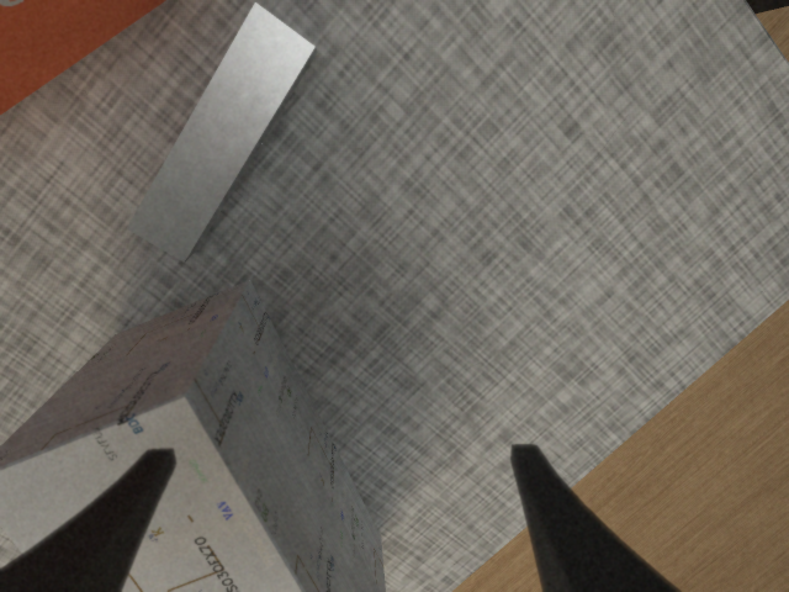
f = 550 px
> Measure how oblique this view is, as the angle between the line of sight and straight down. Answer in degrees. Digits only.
19
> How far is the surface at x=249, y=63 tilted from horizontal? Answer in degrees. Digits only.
0
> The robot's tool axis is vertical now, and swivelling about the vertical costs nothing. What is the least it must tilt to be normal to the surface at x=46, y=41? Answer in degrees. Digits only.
90
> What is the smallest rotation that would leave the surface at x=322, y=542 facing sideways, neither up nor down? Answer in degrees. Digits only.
0
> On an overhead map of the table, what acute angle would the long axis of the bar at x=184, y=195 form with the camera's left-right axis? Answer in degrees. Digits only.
55
